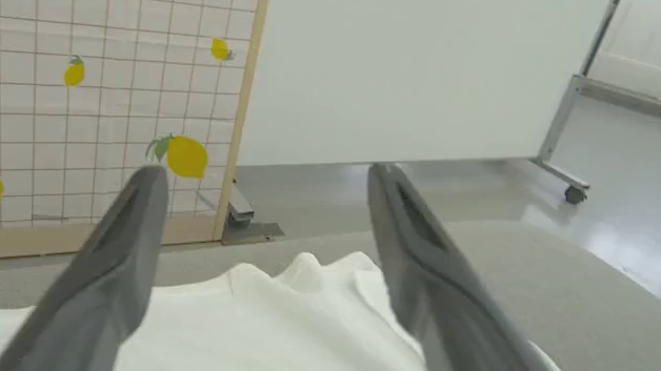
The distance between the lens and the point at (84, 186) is 85.3 centimeters.
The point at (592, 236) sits 156.2 centimeters from the camera.
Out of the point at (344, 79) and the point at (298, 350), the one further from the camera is the point at (344, 79).
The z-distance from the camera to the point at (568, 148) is 227.6 centimeters.
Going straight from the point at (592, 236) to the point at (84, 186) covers 135.8 centimeters.
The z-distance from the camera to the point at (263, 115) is 116.2 centimeters.
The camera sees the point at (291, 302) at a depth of 40.1 centimeters.
